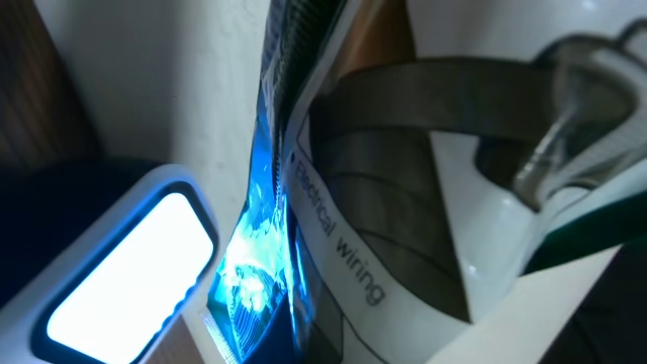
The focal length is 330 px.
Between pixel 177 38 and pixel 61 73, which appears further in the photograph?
pixel 61 73

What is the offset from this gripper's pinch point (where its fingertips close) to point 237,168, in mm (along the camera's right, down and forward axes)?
(-51, -42, 107)

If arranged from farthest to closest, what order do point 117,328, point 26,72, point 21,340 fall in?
1. point 26,72
2. point 117,328
3. point 21,340

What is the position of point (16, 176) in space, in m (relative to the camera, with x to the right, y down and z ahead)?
(-0.158, -0.002, 0.169)

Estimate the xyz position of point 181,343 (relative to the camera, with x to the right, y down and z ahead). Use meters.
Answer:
(-0.141, 0.165, 0.330)

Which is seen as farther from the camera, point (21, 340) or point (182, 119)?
point (182, 119)

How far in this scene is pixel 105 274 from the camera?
0.434 feet

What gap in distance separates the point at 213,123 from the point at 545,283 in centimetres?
24.8

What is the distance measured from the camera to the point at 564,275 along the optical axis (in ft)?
0.74

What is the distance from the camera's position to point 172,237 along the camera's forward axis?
169 millimetres

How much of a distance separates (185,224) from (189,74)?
0.08 m

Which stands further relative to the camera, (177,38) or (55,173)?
(55,173)

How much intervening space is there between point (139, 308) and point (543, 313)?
0.913ft

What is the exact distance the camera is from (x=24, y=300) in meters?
0.11

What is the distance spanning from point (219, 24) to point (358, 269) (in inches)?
5.56

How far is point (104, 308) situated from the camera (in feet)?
0.44

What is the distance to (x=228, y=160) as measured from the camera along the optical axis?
199mm

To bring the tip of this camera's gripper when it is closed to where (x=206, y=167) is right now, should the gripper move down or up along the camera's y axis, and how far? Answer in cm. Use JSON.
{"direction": "up", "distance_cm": 4.3}

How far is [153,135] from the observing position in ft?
0.64

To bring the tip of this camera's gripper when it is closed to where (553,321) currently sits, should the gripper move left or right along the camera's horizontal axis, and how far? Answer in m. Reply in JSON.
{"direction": "right", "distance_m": 0.183}

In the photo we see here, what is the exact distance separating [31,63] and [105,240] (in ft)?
0.38

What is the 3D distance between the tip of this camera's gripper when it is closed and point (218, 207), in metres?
0.15

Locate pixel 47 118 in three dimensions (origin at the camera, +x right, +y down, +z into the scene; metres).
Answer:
(-0.154, -0.035, 0.183)

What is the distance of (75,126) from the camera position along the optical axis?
199mm

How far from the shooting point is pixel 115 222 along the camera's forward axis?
137mm

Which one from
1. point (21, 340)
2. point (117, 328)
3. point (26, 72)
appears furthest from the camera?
point (26, 72)

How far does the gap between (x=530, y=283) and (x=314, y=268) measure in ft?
0.76
